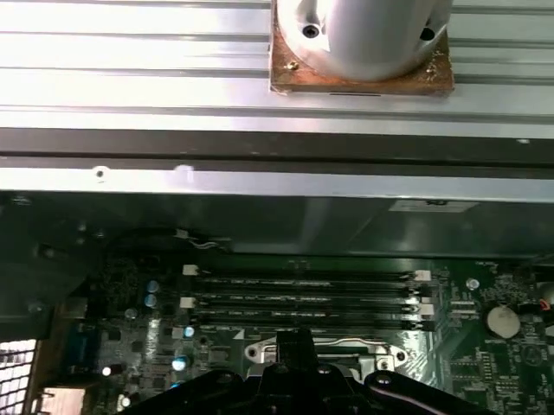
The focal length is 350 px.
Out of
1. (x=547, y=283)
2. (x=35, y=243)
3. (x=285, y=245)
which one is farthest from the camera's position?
(x=547, y=283)

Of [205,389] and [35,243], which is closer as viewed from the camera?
[205,389]

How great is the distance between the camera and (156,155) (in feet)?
0.31

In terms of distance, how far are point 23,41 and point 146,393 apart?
33.3 cm

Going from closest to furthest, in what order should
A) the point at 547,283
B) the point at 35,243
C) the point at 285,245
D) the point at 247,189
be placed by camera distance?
1. the point at 247,189
2. the point at 35,243
3. the point at 285,245
4. the point at 547,283

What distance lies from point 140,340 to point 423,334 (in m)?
0.18

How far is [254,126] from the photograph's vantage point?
0.953ft

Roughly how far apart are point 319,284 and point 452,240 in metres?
0.09

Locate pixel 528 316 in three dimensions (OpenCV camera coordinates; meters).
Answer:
(0.167, 0.070, 0.224)

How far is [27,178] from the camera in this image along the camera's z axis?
0.307 ft

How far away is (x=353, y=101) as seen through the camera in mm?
297

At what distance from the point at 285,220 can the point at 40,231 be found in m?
0.11

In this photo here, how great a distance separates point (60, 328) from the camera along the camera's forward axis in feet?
0.67

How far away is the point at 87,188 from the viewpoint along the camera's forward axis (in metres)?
0.09

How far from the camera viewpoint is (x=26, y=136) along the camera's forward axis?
9.7 cm

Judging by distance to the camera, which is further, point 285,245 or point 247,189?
point 285,245

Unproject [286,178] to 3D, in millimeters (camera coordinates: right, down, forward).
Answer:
(3, -9, 93)

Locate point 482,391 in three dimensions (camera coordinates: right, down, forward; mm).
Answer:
(129, 113, 212)

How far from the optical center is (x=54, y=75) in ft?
1.01

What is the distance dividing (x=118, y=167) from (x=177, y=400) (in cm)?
6.8

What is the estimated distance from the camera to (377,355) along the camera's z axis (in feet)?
0.70

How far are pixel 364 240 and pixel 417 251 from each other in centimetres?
4.8

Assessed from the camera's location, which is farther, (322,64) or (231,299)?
(322,64)
